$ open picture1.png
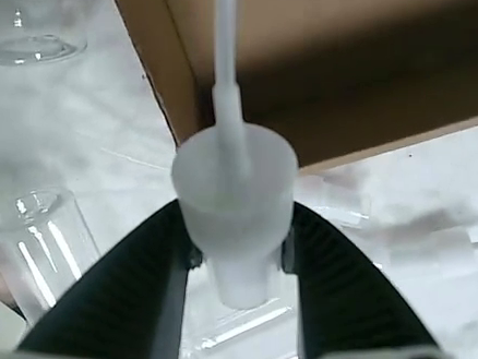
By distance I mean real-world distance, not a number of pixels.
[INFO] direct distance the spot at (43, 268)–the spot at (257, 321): 11.4cm.
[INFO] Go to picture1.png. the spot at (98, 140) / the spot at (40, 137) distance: 2.6cm.
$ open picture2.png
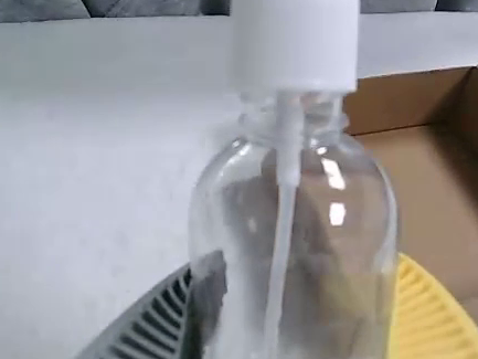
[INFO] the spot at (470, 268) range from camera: 27.6cm.
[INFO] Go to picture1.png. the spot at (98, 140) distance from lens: 22.4cm.
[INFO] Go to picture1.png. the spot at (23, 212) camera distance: 24.0cm.
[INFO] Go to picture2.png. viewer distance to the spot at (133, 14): 43.2cm.
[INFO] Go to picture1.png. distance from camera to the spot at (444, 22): 20.0cm.
